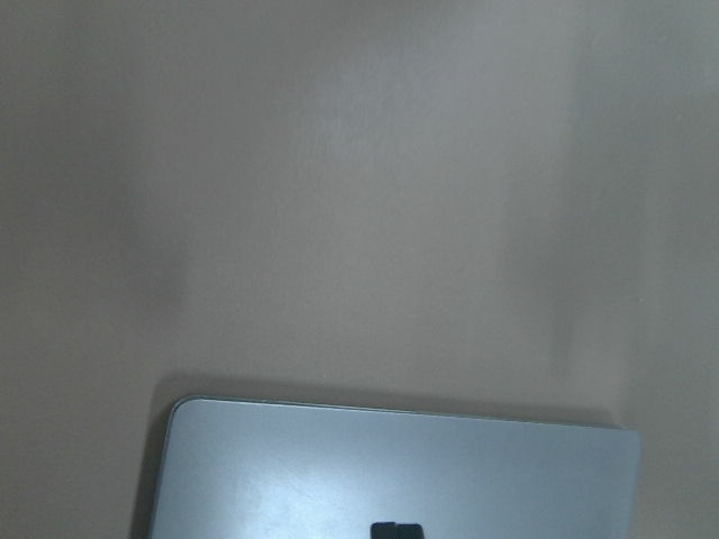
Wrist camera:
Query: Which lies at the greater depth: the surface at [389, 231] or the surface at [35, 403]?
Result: The surface at [389, 231]
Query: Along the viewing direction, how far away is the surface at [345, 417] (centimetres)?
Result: 34.0 cm
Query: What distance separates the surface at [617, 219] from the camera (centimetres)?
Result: 42.0 cm
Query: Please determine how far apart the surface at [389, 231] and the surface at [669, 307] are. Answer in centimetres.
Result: 26.5 cm
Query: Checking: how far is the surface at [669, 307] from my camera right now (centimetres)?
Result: 44.2 cm
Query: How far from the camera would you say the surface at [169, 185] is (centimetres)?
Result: 30.4 cm
